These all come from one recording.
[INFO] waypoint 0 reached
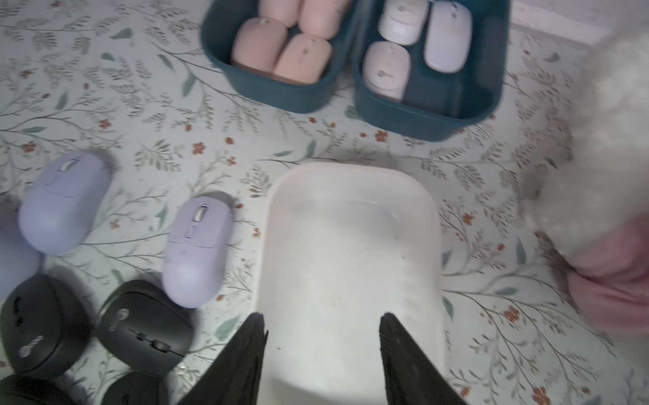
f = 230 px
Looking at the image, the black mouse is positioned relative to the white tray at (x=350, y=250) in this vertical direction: down.
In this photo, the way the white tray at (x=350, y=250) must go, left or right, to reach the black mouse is left.
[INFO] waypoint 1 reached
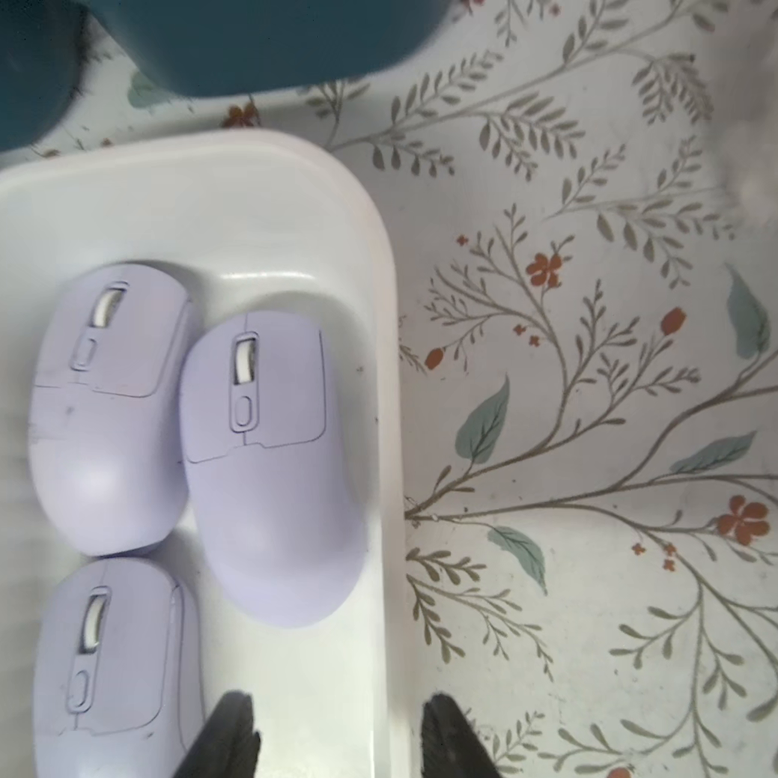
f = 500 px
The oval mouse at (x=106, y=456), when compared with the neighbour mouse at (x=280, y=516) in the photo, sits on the left.
